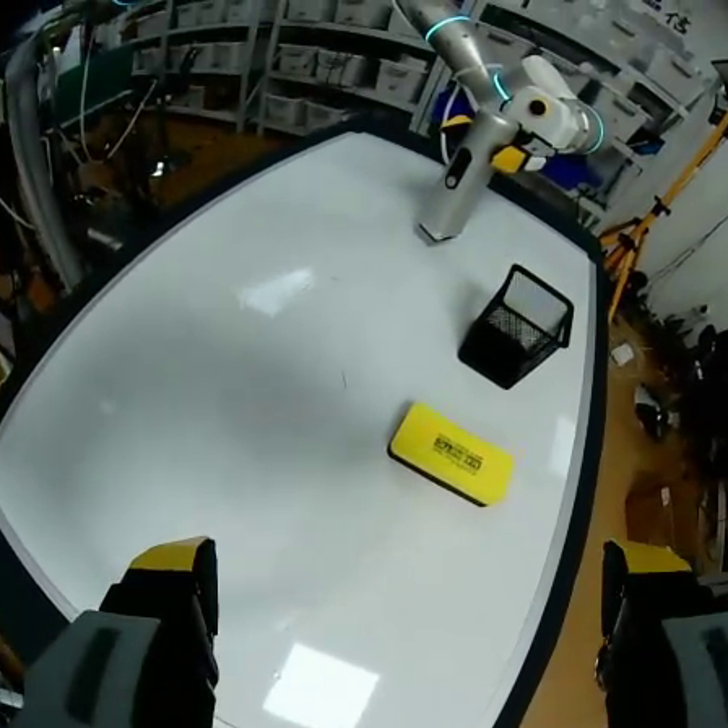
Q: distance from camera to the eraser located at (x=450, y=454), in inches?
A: 11 inches.
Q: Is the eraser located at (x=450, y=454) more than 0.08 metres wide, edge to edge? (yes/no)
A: No.
